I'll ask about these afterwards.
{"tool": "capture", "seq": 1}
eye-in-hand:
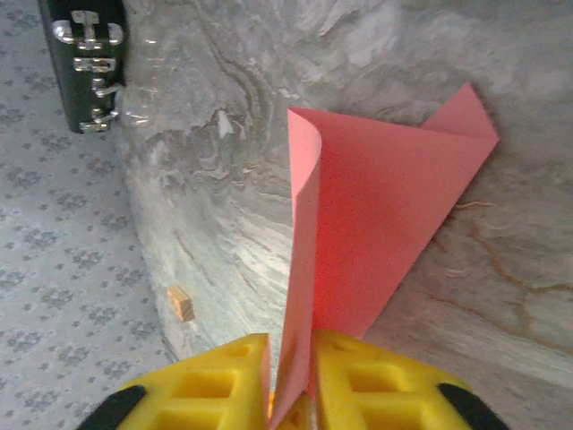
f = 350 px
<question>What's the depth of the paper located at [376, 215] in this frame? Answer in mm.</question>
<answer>107 mm</answer>
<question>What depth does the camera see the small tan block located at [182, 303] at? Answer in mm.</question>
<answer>428 mm</answer>
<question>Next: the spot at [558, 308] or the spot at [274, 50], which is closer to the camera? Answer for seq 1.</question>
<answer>The spot at [558, 308]</answer>
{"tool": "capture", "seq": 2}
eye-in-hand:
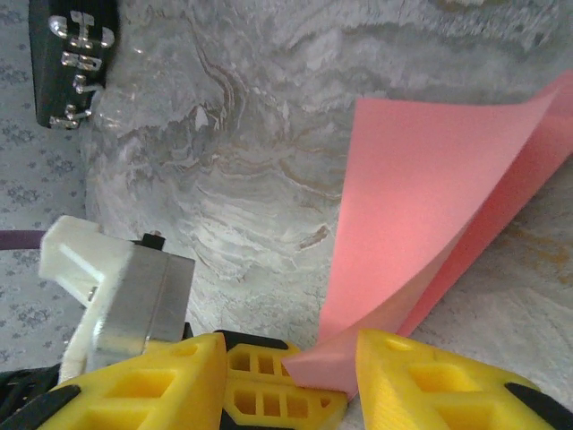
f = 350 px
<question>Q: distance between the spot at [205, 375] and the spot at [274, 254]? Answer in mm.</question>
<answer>137 mm</answer>
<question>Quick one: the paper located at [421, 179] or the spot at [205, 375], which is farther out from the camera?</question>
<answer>The paper located at [421, 179]</answer>
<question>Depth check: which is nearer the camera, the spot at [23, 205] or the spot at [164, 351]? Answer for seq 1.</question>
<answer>The spot at [23, 205]</answer>
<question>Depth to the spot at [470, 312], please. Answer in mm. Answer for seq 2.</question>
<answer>123 mm</answer>
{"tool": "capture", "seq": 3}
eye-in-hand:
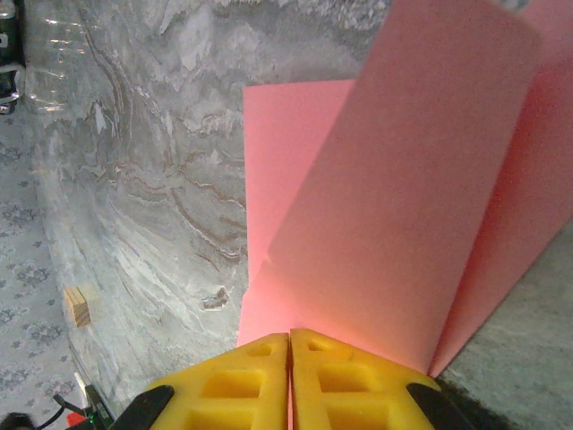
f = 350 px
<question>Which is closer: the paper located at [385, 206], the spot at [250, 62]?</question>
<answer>The paper located at [385, 206]</answer>
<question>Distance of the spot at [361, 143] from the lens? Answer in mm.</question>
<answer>69 mm</answer>
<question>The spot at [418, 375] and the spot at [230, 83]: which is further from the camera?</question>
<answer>The spot at [230, 83]</answer>
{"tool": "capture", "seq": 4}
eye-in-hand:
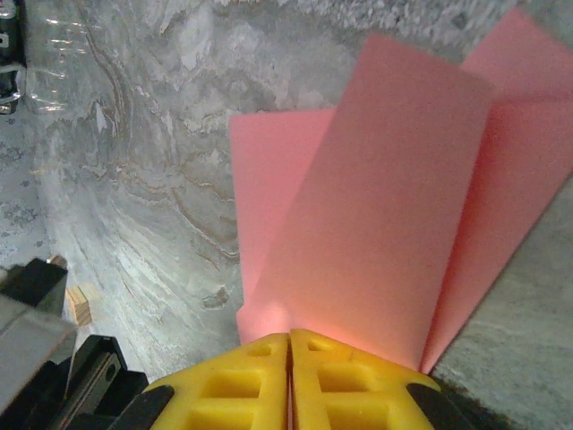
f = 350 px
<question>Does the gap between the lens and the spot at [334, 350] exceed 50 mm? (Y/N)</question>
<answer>Y</answer>
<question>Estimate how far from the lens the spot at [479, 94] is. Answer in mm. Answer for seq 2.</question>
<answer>115 mm</answer>
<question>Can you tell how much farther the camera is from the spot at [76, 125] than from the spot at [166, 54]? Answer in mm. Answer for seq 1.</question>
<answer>250 mm</answer>
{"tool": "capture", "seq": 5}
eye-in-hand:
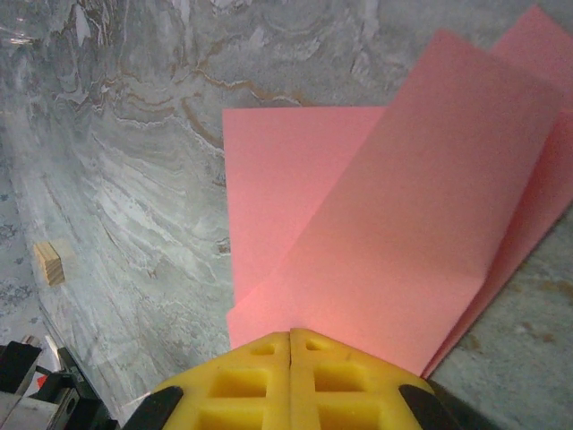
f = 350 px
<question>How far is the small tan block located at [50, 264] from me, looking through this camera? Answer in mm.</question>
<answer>357 mm</answer>
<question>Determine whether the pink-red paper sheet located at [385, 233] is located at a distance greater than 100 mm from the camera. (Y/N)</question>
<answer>N</answer>
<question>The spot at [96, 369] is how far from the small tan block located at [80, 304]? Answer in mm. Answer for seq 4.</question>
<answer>318 mm</answer>
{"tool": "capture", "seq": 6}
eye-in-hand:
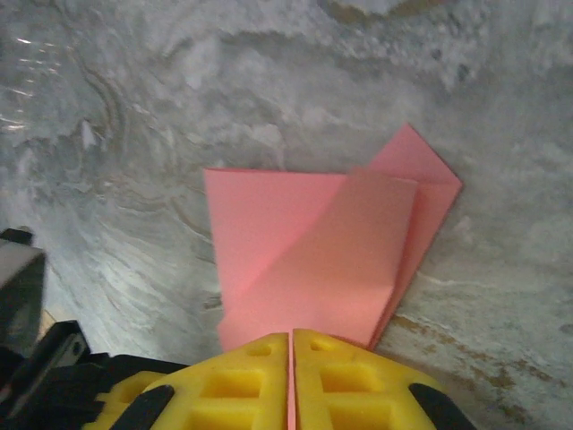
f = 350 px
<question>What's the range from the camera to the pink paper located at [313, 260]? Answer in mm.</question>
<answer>104 mm</answer>
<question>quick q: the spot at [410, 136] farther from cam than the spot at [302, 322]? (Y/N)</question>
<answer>N</answer>
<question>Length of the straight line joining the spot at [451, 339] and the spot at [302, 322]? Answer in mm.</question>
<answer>47 mm</answer>
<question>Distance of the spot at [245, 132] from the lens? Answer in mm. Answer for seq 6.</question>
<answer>116 mm</answer>
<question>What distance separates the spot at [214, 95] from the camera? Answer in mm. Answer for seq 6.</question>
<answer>124 mm</answer>
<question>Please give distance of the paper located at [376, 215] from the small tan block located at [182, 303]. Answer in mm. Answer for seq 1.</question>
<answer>374 mm</answer>
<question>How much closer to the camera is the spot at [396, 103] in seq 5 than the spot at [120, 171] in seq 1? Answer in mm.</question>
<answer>642 mm</answer>
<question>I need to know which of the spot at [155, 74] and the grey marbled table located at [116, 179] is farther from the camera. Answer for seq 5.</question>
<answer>The grey marbled table located at [116, 179]</answer>
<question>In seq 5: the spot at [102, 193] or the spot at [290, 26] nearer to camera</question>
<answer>The spot at [290, 26]</answer>
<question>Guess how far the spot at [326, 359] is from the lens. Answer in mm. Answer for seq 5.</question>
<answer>73 mm</answer>
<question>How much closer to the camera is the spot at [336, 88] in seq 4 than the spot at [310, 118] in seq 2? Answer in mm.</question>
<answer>106 mm</answer>
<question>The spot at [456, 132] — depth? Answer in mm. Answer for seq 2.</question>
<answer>120 mm</answer>
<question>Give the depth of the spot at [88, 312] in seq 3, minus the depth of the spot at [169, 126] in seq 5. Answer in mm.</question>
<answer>276 mm</answer>
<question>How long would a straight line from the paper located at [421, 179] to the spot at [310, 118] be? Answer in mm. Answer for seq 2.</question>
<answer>71 mm</answer>
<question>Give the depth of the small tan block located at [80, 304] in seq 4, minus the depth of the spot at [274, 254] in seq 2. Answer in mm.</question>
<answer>187 mm</answer>
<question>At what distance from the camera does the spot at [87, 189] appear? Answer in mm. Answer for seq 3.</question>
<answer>280 mm</answer>
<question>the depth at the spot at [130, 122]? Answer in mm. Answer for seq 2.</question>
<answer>415 mm</answer>
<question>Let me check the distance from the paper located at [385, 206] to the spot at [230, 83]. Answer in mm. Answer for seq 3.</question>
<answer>61 mm</answer>
